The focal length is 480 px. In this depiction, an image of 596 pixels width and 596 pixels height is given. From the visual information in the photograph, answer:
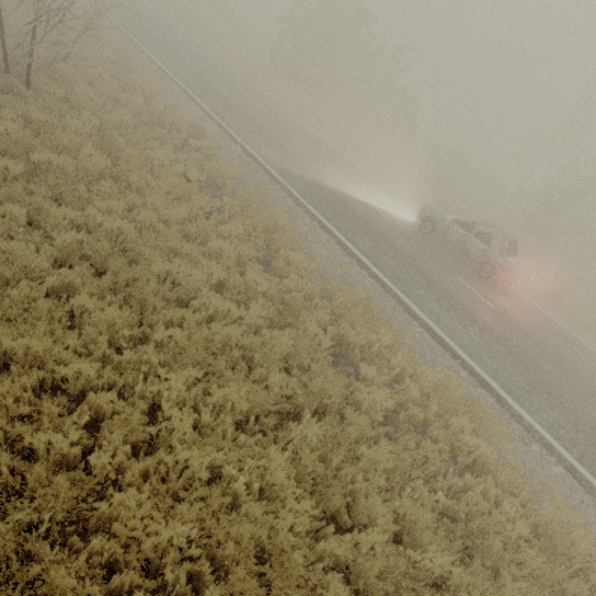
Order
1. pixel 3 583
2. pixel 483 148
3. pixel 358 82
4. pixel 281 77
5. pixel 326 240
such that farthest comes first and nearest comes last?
pixel 483 148
pixel 281 77
pixel 358 82
pixel 326 240
pixel 3 583

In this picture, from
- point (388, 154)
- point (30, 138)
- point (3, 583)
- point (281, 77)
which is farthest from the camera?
point (281, 77)

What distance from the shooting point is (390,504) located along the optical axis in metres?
6.21

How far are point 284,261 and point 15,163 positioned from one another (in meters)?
5.66

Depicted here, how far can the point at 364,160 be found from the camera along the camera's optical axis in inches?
1041

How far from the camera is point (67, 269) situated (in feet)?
23.6

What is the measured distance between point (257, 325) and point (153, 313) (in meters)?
1.85

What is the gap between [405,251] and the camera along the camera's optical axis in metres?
15.3

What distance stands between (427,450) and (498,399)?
3856mm

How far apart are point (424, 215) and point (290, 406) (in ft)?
40.6

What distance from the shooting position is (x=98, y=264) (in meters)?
7.97

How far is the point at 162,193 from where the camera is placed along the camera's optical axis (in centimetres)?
1055

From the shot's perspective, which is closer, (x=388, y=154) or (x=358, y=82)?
(x=388, y=154)

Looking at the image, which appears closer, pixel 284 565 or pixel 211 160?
pixel 284 565

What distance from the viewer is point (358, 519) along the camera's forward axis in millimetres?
5877

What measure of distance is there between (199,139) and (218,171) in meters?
2.49

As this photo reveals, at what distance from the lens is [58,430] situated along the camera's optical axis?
4.94 meters

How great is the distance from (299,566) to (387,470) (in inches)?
103

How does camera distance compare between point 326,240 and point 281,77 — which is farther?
point 281,77

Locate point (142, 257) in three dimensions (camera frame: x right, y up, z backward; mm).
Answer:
(-2794, 699, -8518)

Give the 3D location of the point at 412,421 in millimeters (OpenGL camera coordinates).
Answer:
(1923, -2135, -8220)
